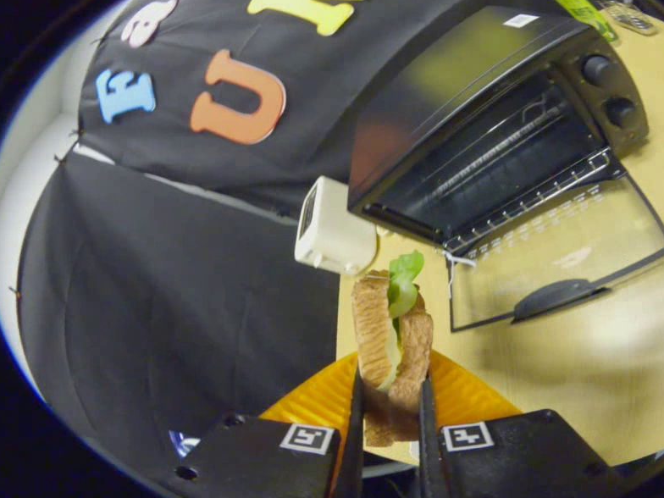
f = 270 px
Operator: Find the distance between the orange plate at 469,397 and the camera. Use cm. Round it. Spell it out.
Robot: Eight centimetres.
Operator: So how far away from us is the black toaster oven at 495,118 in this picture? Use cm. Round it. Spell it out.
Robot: Eighteen centimetres.
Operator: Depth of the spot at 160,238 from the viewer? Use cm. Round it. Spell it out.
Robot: Eighty-two centimetres.
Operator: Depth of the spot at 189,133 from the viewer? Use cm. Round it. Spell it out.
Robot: Seventy-one centimetres.
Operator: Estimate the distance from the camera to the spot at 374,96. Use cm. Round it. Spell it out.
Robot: Fifty-eight centimetres.
